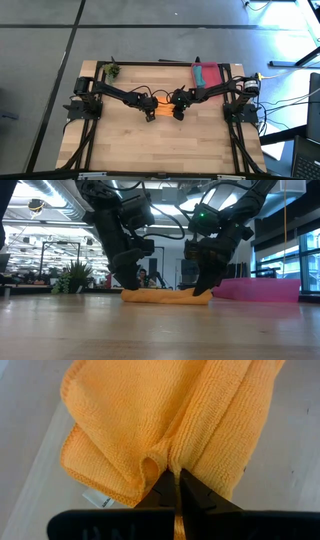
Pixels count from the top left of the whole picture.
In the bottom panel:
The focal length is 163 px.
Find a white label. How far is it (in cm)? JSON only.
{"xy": [95, 501], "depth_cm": 10.9}
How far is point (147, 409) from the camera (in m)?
0.108
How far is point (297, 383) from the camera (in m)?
0.106
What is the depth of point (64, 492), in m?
0.107
